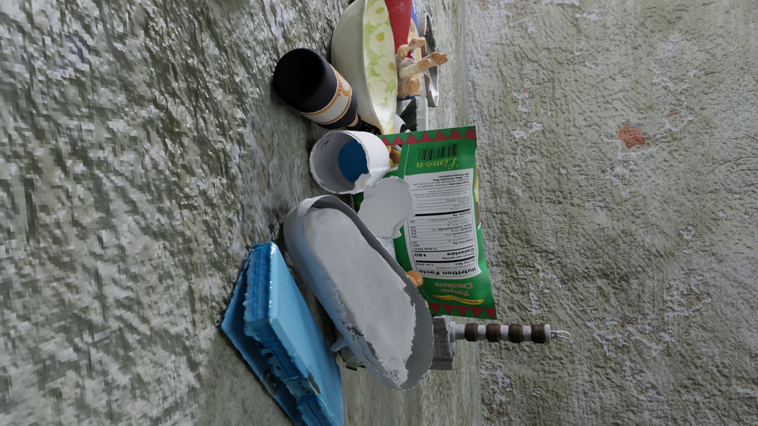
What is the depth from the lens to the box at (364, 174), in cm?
65.9
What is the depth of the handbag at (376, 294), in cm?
67.6
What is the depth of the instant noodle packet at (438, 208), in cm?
72.8
